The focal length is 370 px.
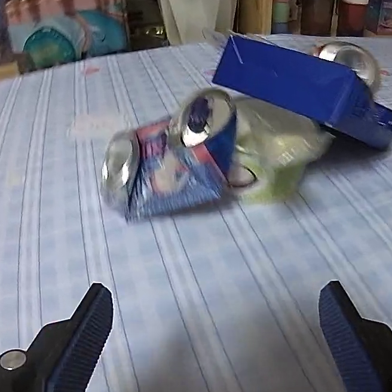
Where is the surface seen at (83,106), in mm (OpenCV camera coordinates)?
(-136, -107, 419)

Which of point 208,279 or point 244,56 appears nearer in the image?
point 208,279

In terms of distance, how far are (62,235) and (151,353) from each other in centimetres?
11.8

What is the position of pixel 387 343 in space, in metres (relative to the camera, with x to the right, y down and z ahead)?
(0.047, 0.037, 0.078)

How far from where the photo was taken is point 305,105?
0.233 metres

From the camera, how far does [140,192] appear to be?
265mm

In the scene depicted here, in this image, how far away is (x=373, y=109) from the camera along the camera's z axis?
0.231m

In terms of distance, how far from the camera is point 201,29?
60.0 cm

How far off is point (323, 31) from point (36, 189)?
665mm

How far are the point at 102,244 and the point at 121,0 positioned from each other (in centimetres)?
43.8

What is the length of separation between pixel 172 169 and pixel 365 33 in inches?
29.09

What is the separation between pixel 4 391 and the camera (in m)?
0.063

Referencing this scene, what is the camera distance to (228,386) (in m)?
0.174

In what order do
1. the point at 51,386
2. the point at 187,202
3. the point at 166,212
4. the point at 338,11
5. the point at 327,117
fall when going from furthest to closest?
1. the point at 338,11
2. the point at 166,212
3. the point at 187,202
4. the point at 327,117
5. the point at 51,386

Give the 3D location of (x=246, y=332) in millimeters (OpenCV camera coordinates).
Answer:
(28, 78, 199)

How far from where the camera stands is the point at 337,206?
0.275m

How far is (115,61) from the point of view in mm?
531

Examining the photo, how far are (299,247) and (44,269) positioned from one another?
6.98 inches

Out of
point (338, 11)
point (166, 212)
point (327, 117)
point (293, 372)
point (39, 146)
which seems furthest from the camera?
point (338, 11)

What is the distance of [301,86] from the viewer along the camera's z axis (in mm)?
237

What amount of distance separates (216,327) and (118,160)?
0.142 meters

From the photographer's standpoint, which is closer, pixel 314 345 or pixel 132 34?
pixel 314 345

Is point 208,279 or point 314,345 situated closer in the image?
point 314,345
